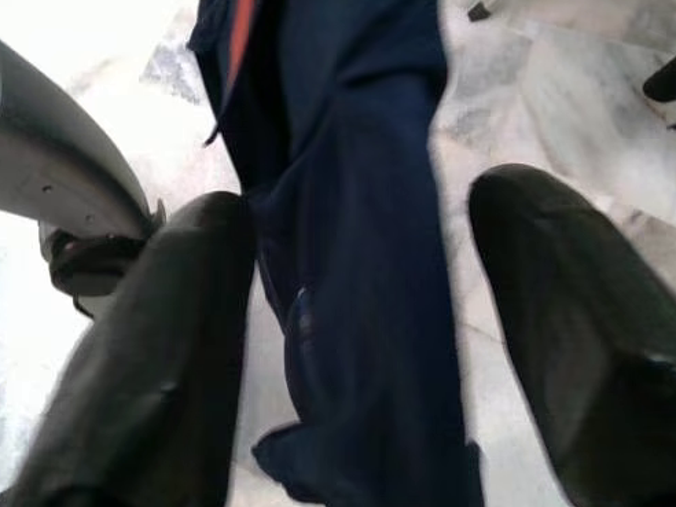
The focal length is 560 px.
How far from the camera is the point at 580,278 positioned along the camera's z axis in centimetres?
6.6

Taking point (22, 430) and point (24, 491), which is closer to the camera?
point (24, 491)

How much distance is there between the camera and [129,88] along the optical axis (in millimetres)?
933

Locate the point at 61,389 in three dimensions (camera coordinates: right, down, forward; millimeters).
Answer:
(-37, 18, 75)

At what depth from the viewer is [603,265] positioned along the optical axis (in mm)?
66

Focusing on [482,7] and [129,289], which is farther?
[482,7]

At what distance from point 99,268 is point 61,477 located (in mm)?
417

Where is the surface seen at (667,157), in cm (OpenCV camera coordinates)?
(56.9, -16.6, 95.0)

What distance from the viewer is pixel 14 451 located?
770 millimetres

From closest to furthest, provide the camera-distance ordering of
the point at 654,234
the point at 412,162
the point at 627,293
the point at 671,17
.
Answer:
the point at 627,293, the point at 412,162, the point at 654,234, the point at 671,17

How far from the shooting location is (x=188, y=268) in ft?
0.237

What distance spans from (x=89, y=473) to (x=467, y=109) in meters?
0.968

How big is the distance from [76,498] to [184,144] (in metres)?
0.897

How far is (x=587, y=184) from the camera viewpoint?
0.926 metres

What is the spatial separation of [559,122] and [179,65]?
0.668 metres

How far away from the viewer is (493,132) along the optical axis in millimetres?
946

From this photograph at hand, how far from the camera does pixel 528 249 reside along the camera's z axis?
76 mm

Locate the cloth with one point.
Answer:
(364, 263)
